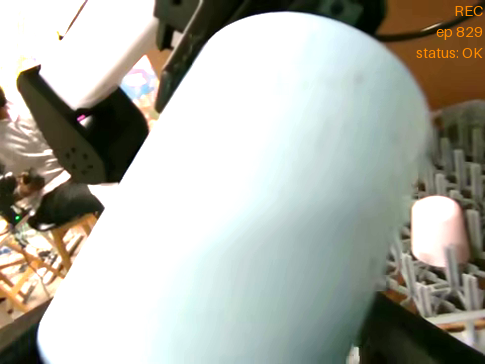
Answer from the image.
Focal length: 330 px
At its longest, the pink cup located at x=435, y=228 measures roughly 103mm.
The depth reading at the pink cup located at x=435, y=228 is 454mm.
